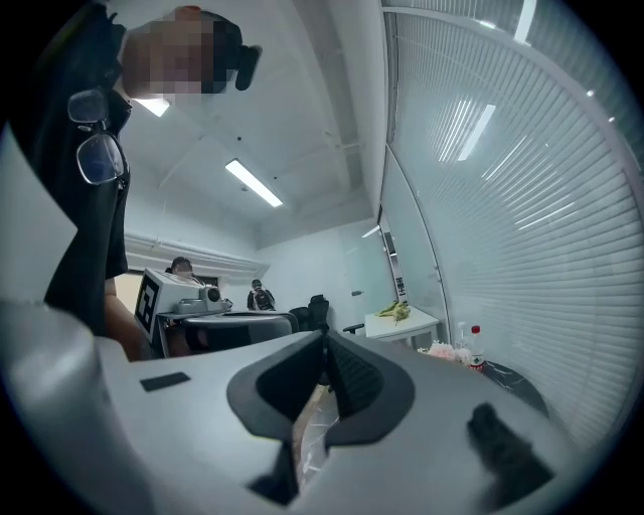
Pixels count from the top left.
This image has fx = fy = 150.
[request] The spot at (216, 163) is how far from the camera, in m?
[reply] Roughly 2.001 m from the viewpoint.
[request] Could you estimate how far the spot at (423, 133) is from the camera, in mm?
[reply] About 656 mm.
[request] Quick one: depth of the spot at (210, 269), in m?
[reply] Depth: 2.621 m.
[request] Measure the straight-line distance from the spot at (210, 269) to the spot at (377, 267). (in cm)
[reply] It's about 339.3 cm.
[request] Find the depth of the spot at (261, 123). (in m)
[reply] Roughly 1.659 m from the viewpoint.
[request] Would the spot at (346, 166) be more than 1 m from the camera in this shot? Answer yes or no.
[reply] Yes
